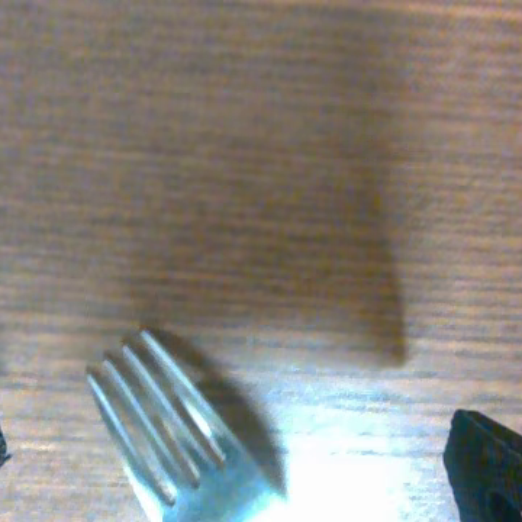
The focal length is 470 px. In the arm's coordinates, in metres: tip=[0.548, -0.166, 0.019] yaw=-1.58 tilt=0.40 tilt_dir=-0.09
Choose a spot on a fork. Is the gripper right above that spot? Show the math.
Fork: at (205, 483)
Where the gripper would land: (216, 402)
Gap right in the image: about -0.003 m
Gap up in the image: about -0.019 m
Image right, in the arm's axes = (cos(yaw), sin(yaw)) = (cos(-1.58), sin(-1.58)) = (-0.009, -1.000)
Image up, in the arm's axes = (-sin(yaw), cos(yaw)) = (1.000, -0.009)
Move = gap right * image right + gap up * image up = -0.003 * (-0.009, -1.000) + (-0.019) * (1.000, -0.009) = (-0.019, 0.003) m
Target = tip + move = (0.548, -0.166) + (-0.019, 0.003) = (0.529, -0.163) m
Length of the move = sqrt((-0.019)^2 + 0.003^2) = 0.019 m
Lined up (within 0.02 m)? 0.019 < 0.02, so yes
